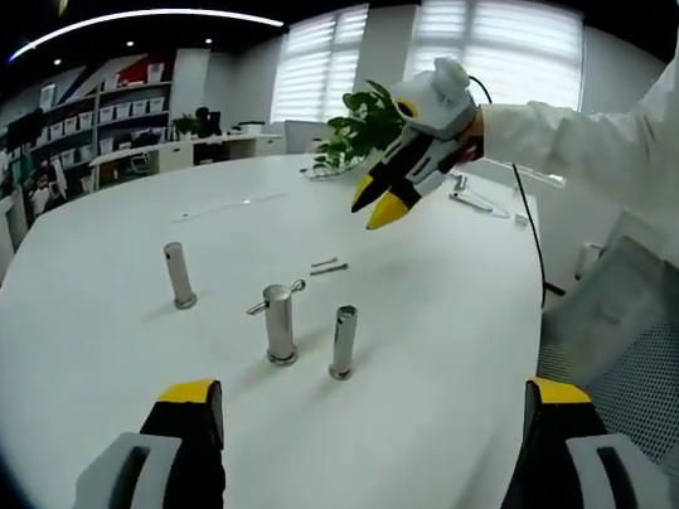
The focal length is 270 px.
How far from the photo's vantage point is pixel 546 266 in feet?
5.920

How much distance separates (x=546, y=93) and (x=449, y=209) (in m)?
2.035

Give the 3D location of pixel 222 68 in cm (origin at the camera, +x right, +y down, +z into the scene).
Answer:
(-249.4, -378.1, 410.1)

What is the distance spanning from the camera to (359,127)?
0.810m

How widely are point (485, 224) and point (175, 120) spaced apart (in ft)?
11.203

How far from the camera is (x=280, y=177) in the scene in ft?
2.632

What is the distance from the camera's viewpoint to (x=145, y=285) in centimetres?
26.1

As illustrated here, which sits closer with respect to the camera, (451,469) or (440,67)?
(451,469)

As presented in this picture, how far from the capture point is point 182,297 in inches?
9.34

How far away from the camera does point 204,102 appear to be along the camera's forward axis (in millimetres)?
4132

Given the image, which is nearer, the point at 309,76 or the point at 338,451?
the point at 338,451

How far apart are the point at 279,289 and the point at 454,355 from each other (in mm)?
168

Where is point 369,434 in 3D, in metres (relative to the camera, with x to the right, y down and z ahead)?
(0.017, 0.120, 0.149)

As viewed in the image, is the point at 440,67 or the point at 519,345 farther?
the point at 519,345

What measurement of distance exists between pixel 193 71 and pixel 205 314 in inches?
220.61

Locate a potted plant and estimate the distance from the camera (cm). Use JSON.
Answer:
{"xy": [358, 126], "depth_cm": 80.8}

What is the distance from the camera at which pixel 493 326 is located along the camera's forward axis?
10.15 inches

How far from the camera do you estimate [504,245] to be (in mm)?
500
